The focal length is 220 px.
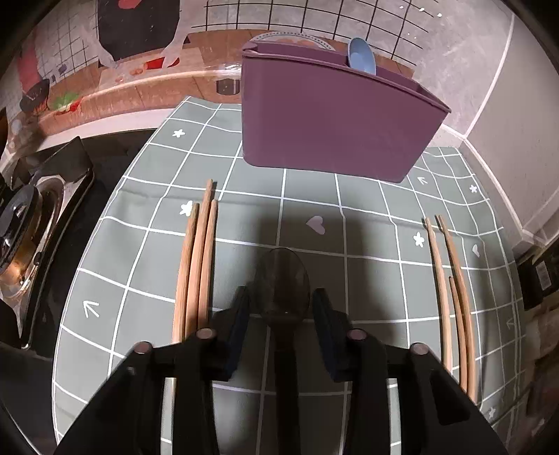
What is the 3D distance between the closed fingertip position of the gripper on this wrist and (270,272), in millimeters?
14

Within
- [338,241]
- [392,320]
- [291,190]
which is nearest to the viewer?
[392,320]

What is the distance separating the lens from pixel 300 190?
18.3 centimetres

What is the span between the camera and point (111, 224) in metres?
0.133

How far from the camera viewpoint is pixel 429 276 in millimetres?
150

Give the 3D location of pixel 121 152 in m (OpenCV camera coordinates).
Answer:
(-0.184, -0.098, 0.185)

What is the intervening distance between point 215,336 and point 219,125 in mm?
231

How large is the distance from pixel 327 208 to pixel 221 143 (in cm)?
13.1

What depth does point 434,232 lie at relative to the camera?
0.574 ft

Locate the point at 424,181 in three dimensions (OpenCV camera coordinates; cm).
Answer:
(18.3, -7.0, 22.1)

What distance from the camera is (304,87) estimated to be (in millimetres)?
126

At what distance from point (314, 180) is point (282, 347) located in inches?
5.64

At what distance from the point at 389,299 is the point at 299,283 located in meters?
0.069

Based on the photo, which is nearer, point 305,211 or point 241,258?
point 241,258

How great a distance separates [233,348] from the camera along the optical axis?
0.251 feet

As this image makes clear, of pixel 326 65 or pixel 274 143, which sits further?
pixel 274 143

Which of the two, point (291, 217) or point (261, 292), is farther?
point (291, 217)

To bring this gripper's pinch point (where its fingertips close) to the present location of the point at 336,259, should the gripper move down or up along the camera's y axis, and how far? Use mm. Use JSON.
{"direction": "up", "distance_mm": 19}

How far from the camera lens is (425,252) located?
161 mm

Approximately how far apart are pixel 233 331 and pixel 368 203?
160mm

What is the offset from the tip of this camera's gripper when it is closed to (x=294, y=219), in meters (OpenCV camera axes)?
(0.011, -0.048, 0.033)

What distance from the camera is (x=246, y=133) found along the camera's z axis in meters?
0.168

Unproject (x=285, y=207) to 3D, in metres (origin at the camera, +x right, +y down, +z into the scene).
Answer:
(0.004, -0.024, 0.169)

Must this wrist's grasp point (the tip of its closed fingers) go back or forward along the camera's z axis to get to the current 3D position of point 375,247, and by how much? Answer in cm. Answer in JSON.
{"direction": "forward", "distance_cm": 2.8}

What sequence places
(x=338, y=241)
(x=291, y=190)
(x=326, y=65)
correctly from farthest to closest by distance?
(x=291, y=190) → (x=338, y=241) → (x=326, y=65)

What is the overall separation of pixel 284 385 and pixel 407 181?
0.789 feet

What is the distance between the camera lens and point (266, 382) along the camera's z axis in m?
0.103
